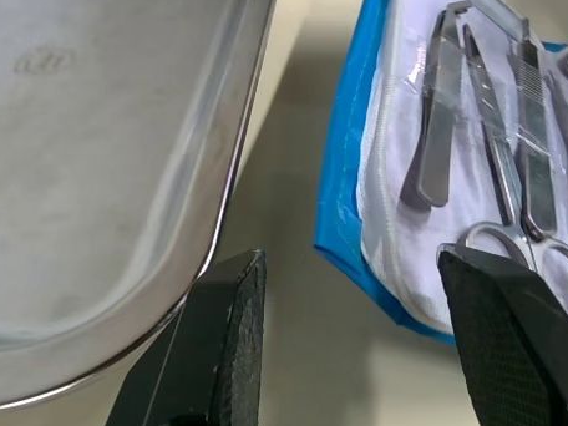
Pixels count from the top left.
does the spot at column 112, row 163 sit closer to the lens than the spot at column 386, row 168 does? no
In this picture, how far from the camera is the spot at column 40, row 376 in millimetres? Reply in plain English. The picture puts the spot at column 40, row 376 at a depth of 98 millimeters.
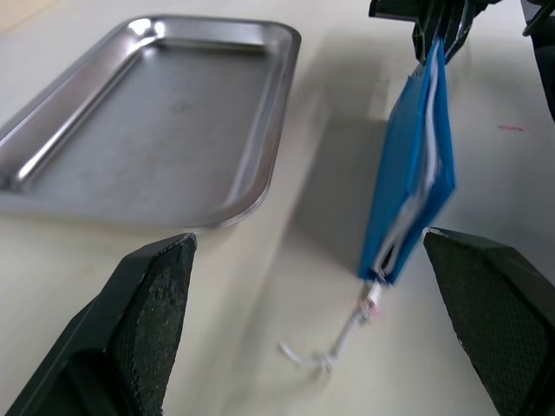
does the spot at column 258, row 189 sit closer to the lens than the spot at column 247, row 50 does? yes
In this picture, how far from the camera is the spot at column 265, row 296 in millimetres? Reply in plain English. The picture puts the spot at column 265, row 296 at a depth of 198 millimeters.
